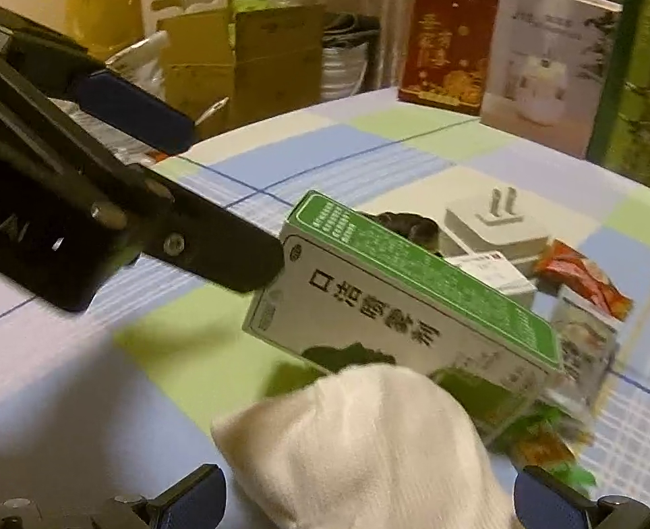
distance from camera to the spot at pixel 274,183 in metres? Use a full sentence.
The distance between the lens and the spot at pixel 274,183 is 0.413 m.
Please estimate how far the spot at pixel 305,63 lies from the spot at pixel 81,457. Answer in metres. Use a full sentence.
The Euclidean distance from the spot at pixel 305,63 to the spot at pixel 81,457 measures 1.321 m.
Estimate depth: the spot at pixel 305,63. Answer in metres. Use a full sentence.
The spot at pixel 305,63 has a depth from the camera of 1.341 m.
I'd like the distance from the camera to the spot at pixel 377,0. Answer in metres. Use a full sentence.
The spot at pixel 377,0 appears at a camera distance of 1.567 m.
What's the range from the camera to the spot at pixel 81,457 in metres? Use a full sentence.
The distance from the camera to the spot at pixel 81,457 is 0.188 m.
Compute the depth of the spot at pixel 1,471 in camera coordinates. Answer in metres. Use a full sentence.
The spot at pixel 1,471 lies at roughly 0.177 m from the camera.
